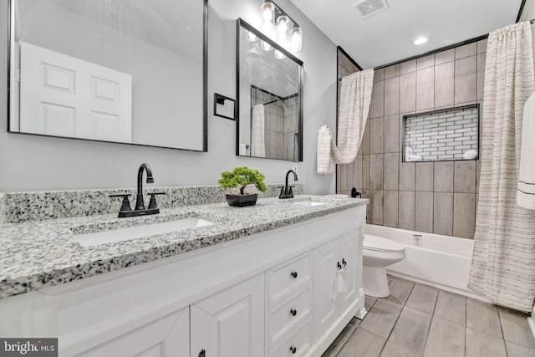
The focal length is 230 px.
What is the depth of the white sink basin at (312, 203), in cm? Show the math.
Opposite edges: (295, 202), (324, 204)
Physical size ≈ 23.1 cm
Size in the image = √((324 - 295)² + (204 - 202)²) = 29 px
Distance from the camera = focal length × physical size / size in the image = 230 × 23.1 / 29 = 183.2 cm
